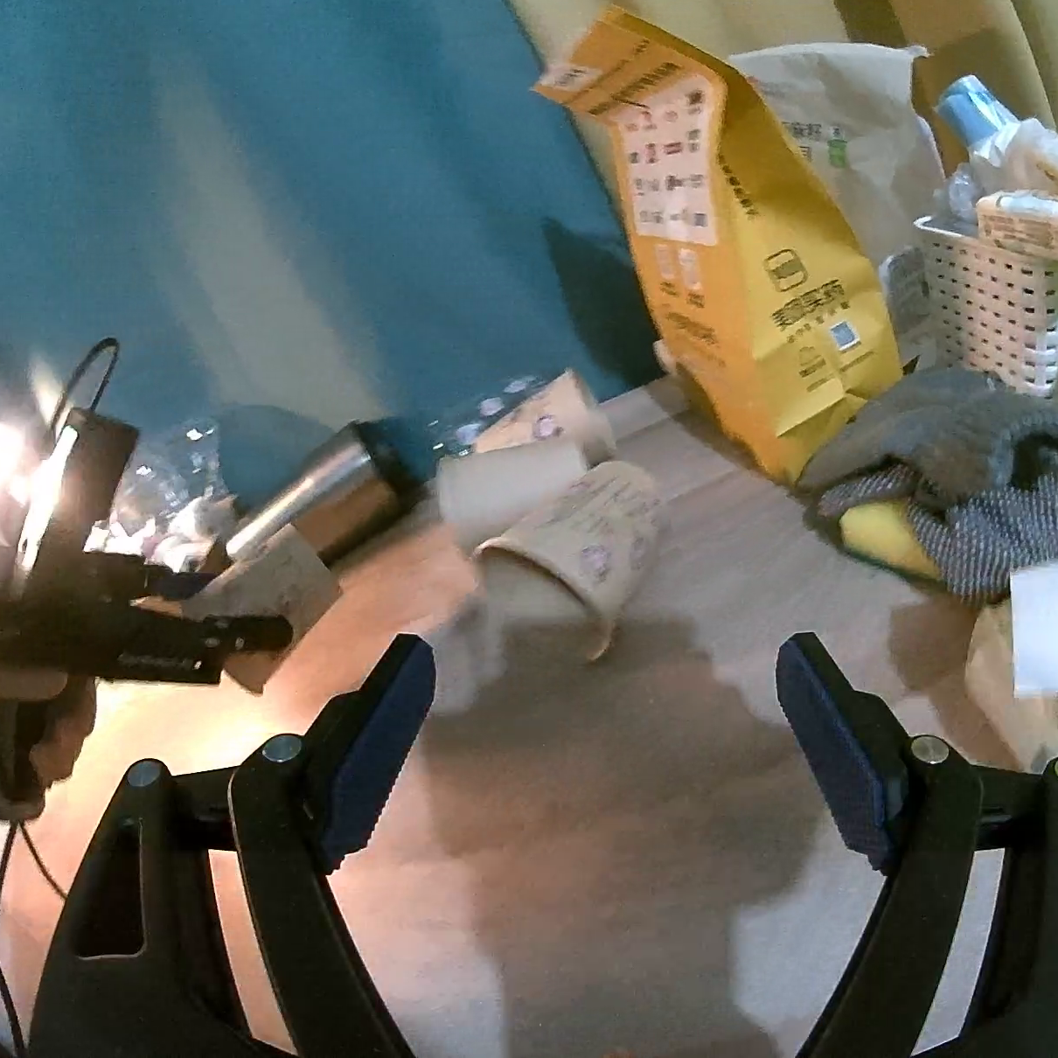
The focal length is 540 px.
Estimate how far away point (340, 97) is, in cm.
28.9
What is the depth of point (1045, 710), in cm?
10.3
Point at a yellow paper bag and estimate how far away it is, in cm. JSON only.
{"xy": [761, 286], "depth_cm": 22.9}
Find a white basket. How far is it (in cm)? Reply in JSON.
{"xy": [1033, 322], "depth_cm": 17.7}
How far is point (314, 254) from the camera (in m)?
0.355
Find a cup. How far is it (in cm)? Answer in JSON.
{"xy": [489, 491], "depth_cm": 29.5}
